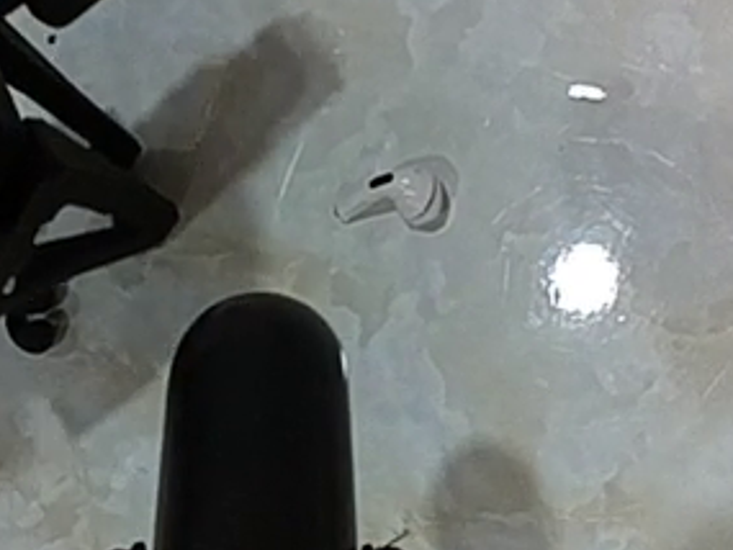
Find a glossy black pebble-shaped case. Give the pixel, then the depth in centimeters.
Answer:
[253, 505], 9.1 centimeters

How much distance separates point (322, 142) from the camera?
0.273m

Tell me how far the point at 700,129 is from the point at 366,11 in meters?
0.113

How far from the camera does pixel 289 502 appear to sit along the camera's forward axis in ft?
0.304

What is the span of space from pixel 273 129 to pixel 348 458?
0.627 feet

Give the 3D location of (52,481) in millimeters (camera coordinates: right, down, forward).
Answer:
(-105, 73, 283)

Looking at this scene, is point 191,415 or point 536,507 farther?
point 536,507

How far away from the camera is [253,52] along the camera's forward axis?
0.941 feet

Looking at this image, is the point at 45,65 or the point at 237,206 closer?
the point at 45,65

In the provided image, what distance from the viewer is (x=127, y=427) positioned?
27.8 centimetres

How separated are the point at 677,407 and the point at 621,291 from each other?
0.036 meters

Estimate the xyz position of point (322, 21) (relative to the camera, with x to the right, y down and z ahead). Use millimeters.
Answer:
(-14, -83, 280)

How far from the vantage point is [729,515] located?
218 mm

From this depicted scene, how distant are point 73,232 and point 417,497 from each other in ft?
0.444

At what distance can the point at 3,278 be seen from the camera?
0.209 metres

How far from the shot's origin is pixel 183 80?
0.963 ft

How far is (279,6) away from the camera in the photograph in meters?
0.287

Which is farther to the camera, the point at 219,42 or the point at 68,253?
the point at 219,42
